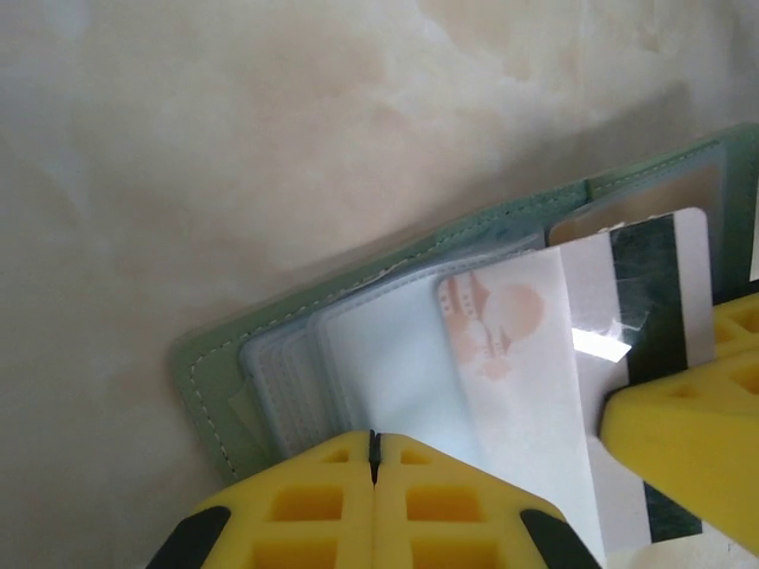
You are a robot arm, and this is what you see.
Operator: Turning the photo upside down by spinning it 180 degrees, on which side would the sage-green folding card holder @ (214, 379) appear, right or left?
Robot: right
Operator: If only the right half of the picture were blacked out, would the sage-green folding card holder @ (214, 379) be mostly blacked out too?
Robot: no
